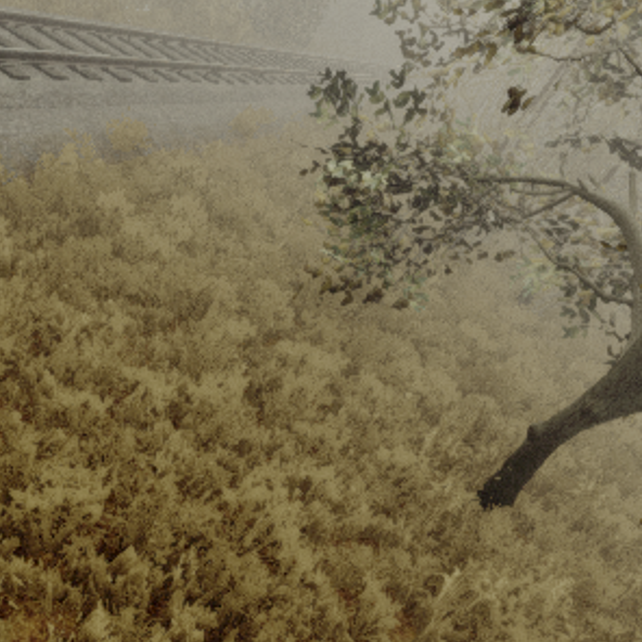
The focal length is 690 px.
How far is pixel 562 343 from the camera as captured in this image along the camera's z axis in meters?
13.9

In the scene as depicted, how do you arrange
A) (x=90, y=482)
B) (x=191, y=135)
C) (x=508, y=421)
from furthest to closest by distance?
(x=191, y=135)
(x=508, y=421)
(x=90, y=482)

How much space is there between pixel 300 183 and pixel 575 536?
28.4ft

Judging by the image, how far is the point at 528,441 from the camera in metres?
7.41

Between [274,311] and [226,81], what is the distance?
11349 millimetres

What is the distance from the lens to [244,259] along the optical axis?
9.81 metres

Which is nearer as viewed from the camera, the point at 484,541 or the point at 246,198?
the point at 484,541

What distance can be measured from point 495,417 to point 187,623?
6.18 m

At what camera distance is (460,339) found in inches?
439

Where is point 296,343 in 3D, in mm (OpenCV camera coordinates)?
(-327, 317, 8366)

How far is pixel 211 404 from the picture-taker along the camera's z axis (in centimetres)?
684

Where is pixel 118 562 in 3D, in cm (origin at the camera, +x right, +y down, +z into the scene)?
(-139, 166, 442)

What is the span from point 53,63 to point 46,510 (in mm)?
9949

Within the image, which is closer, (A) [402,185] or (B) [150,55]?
(A) [402,185]

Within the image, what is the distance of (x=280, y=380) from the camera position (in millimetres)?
7581

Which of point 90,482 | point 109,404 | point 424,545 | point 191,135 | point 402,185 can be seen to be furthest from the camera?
point 191,135

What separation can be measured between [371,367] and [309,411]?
2.29 meters

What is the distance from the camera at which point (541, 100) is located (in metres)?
15.5

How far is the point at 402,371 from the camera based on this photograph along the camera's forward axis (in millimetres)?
9020

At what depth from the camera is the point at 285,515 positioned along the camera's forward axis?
5.22m

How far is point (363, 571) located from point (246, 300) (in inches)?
179

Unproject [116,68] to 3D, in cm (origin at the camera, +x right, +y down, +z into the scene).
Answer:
(-398, -467, 1390)

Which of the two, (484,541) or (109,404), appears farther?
(484,541)
